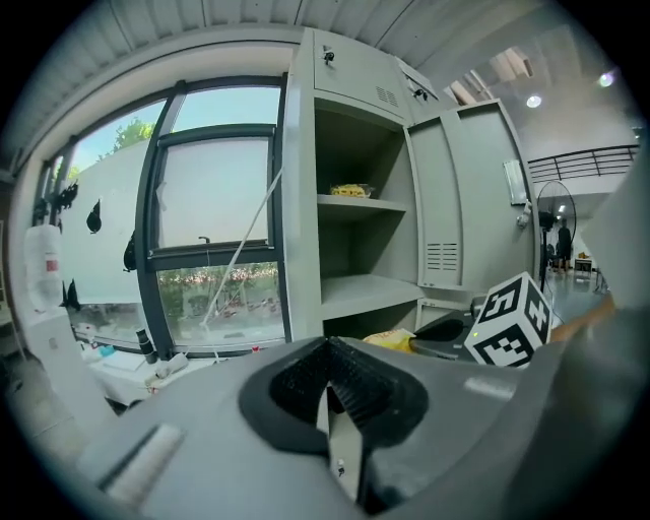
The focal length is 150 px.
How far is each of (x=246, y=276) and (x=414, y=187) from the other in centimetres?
98.7

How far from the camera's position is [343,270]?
27.11 inches

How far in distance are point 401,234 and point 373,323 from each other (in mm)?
347

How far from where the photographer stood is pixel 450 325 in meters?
0.196

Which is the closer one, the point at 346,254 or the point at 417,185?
the point at 417,185

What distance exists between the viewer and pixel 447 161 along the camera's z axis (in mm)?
248

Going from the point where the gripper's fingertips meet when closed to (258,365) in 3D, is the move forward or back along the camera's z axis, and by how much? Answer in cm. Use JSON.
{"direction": "back", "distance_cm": 5.2}

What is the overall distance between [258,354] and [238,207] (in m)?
0.976

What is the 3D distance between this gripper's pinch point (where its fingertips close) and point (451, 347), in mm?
176

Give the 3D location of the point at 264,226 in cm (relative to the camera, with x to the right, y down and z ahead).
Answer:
(-37.5, -21.1, 88.0)

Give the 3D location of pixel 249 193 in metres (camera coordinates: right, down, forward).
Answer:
(-0.473, -0.420, 0.837)

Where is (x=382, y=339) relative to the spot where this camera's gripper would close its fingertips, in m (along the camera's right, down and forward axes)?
(0.075, 0.062, 0.095)

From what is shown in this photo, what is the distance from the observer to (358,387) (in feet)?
0.224

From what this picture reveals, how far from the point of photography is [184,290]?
2.507ft

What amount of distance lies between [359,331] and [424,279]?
0.368 m

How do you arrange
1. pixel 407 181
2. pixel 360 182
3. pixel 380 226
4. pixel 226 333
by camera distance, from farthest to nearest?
pixel 226 333 → pixel 360 182 → pixel 380 226 → pixel 407 181

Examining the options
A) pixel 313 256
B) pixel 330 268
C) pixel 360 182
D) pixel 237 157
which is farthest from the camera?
pixel 237 157

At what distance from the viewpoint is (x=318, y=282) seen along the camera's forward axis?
0.249m

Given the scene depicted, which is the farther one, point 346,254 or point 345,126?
point 346,254

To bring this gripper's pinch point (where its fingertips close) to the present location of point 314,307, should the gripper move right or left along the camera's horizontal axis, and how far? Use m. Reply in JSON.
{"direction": "left", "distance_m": 0.028}

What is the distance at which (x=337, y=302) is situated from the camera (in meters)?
0.266

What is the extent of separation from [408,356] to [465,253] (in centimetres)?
30.7

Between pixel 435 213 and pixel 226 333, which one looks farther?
pixel 226 333

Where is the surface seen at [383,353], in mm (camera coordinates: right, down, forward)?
(30, 49, 72)

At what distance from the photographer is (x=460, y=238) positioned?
10.08 inches

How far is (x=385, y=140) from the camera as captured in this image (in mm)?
382

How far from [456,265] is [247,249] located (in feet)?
3.051
